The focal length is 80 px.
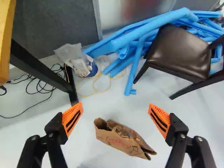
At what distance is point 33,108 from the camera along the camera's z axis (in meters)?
0.810

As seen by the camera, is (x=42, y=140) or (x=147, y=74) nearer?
(x=42, y=140)

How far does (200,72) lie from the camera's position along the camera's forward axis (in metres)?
0.521

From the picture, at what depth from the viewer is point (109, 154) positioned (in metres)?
0.715

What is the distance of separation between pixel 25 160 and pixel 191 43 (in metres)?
0.902

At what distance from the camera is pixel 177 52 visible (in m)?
0.555

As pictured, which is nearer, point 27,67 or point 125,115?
point 27,67

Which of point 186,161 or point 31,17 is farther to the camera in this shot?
point 186,161

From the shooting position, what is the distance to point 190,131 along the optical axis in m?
0.799

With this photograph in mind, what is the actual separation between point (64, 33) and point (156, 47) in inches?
30.08

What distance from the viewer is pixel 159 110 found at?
0.146 m

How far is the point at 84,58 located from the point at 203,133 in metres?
1.345

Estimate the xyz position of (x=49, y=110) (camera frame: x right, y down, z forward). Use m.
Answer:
(-0.648, 0.230, 0.812)

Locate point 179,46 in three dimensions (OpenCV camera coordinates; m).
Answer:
(0.446, -0.285, 0.573)

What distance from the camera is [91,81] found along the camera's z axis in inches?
36.72

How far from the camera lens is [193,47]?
57.8 cm

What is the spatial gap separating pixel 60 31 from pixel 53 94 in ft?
1.996
